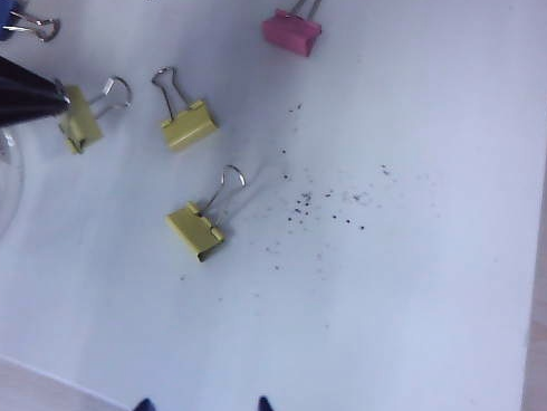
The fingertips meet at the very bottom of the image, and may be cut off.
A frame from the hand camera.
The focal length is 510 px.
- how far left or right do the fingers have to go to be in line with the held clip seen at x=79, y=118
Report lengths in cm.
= 6.9 left
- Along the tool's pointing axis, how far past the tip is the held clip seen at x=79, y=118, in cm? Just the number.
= 13.9
